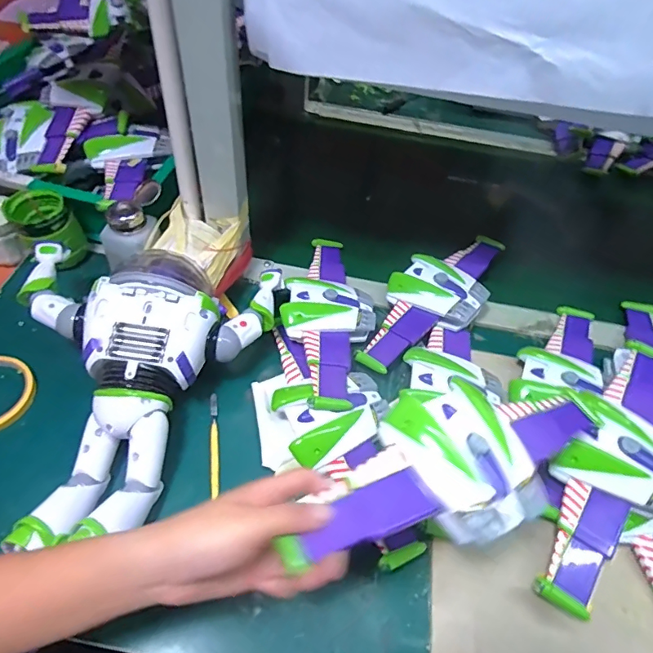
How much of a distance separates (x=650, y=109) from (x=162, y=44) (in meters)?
0.411

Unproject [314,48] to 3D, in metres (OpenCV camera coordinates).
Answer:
(-0.010, -0.226, 0.376)

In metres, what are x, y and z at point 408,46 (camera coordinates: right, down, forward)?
(0.066, -0.223, 0.370)

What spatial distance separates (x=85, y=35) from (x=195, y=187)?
1.468 feet

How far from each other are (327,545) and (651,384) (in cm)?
39.5

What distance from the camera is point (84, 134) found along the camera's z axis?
0.598 m

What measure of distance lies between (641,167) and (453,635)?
827mm

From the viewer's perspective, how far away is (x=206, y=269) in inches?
19.37

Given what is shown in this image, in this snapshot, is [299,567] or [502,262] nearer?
[299,567]

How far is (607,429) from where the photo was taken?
1.408 feet

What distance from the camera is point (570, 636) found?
378mm

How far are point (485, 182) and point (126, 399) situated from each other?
89.7cm

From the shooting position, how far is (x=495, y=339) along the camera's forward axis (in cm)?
58.1

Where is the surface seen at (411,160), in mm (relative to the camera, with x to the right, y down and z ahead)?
(188, -366, 1021)

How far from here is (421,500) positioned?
31.3 centimetres

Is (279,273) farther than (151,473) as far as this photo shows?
Yes

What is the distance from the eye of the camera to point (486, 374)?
1.684ft

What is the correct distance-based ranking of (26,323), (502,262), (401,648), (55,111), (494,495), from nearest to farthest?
(494,495) < (401,648) < (26,323) < (55,111) < (502,262)

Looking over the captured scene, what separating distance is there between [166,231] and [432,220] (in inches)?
28.93

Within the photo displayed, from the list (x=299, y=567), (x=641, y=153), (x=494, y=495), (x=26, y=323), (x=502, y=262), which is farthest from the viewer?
(x=502, y=262)

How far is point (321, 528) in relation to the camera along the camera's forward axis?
291 mm

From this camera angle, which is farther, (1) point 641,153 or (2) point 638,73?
(1) point 641,153

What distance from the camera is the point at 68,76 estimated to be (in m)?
0.612
